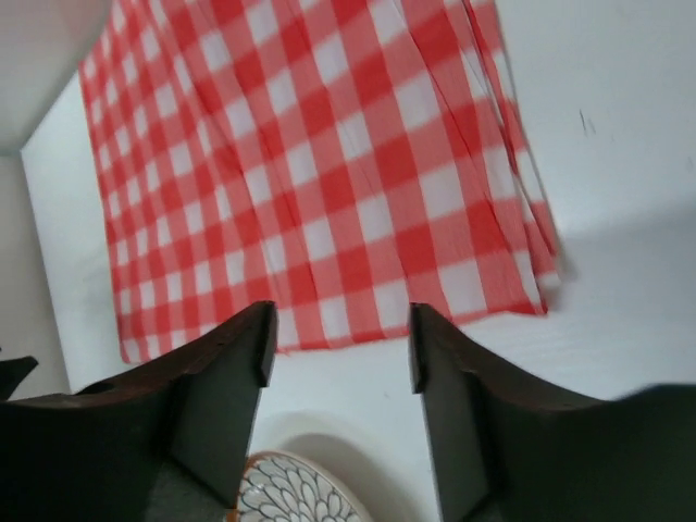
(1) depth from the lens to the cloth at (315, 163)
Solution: About 344 mm.
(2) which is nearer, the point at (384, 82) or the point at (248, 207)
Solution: Pretty sure it's the point at (384, 82).
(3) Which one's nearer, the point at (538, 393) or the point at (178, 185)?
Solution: The closer one is the point at (538, 393).
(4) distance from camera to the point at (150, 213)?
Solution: It's about 503 mm away.
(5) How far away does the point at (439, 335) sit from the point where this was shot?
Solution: 110 mm, roughly.
